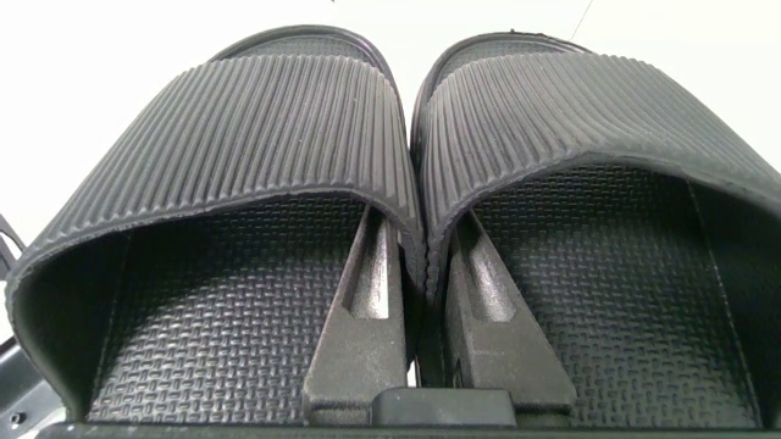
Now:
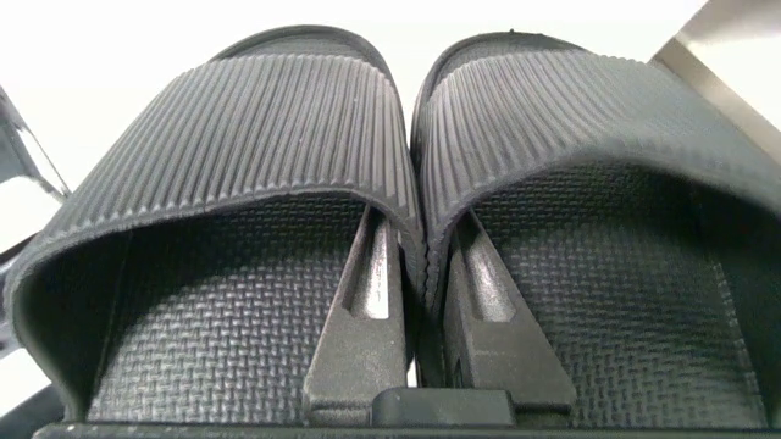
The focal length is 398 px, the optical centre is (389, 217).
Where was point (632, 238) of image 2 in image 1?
moved
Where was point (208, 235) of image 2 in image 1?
on the gripper
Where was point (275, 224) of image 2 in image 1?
on the gripper
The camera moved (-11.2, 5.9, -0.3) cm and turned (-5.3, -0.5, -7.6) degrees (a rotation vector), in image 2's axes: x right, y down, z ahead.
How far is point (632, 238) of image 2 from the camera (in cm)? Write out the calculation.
Same point in image 1: it moved, so can't triangulate
Estimated depth ≈ 11.3 cm
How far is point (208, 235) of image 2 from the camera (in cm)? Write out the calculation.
Same point in image 1: it moves with the camera, so can't triangulate
Estimated depth ≈ 9.8 cm
